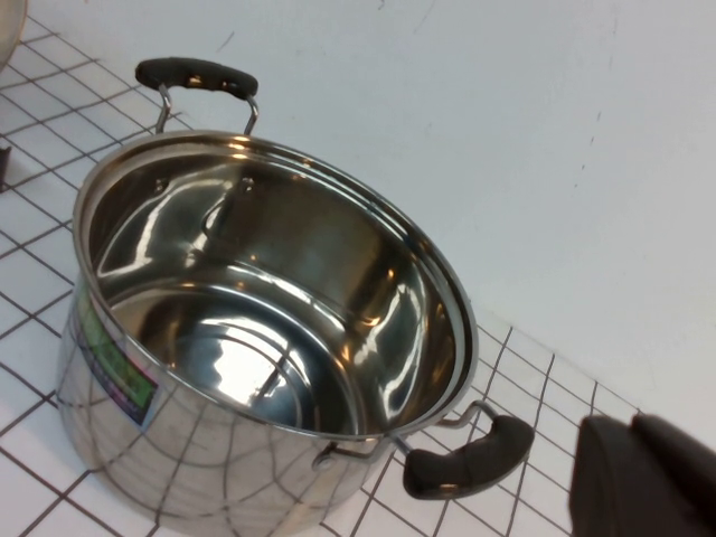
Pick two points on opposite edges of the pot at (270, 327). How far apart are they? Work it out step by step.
Actual size ~ 24.4 cm
Edge pixels: (119, 495), (387, 201)
Size in the image = sqrt((387 - 119)**2 + (495 - 201)**2) = 398 px
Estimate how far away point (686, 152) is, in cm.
53.5
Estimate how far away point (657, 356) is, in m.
0.63
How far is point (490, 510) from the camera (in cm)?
48.5
